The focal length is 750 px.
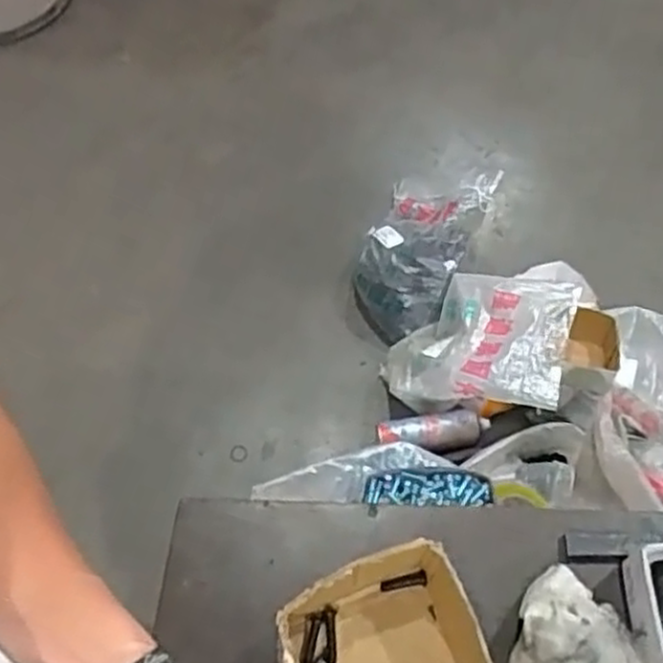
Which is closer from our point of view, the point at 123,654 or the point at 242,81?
the point at 123,654

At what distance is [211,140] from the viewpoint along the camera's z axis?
1859 mm

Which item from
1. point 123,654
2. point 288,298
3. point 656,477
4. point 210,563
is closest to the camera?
point 123,654

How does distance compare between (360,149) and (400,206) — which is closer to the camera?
(400,206)

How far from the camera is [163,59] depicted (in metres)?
1.948

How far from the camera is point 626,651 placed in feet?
1.979

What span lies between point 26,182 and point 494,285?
1032 mm

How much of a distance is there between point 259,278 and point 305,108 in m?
0.498

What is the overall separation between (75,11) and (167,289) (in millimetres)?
832

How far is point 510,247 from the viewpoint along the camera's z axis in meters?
1.614

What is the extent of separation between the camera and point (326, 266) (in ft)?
5.486

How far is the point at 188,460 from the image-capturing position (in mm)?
1372

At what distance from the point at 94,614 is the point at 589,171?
169.8cm

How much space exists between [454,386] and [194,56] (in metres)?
1.190

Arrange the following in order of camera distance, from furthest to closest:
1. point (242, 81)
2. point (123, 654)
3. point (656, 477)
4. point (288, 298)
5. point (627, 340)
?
1. point (242, 81)
2. point (288, 298)
3. point (627, 340)
4. point (656, 477)
5. point (123, 654)

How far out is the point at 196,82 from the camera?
191.3 cm

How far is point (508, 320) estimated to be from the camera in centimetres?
135.8

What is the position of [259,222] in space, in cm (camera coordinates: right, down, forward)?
(-16.6, -26.1, 177.3)

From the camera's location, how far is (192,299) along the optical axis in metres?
1.654

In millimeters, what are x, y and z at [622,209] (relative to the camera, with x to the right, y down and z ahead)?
(738, -309, 1800)

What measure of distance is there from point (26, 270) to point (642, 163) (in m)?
1.461

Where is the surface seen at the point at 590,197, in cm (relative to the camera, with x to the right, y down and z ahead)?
(66.5, -34.3, 182.6)
